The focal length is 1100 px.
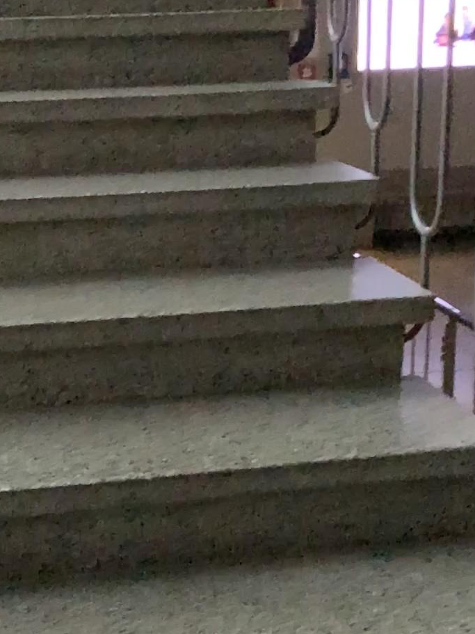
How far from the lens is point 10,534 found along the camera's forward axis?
5.03 feet

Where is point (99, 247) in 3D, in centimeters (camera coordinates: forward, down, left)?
(205, -13, 26)

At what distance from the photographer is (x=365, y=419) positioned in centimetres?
176

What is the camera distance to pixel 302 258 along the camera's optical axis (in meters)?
2.14

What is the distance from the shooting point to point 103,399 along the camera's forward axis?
5.97 feet

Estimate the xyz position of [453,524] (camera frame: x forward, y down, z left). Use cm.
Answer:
(168, 31, -32)

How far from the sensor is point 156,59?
8.70ft

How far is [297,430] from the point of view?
67.3 inches

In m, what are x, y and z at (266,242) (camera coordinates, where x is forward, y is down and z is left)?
(2.11, -0.14, -0.05)

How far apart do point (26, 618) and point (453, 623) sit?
56cm

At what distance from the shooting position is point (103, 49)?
104 inches

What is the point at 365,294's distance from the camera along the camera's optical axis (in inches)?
77.0

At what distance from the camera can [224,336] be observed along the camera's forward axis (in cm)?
186
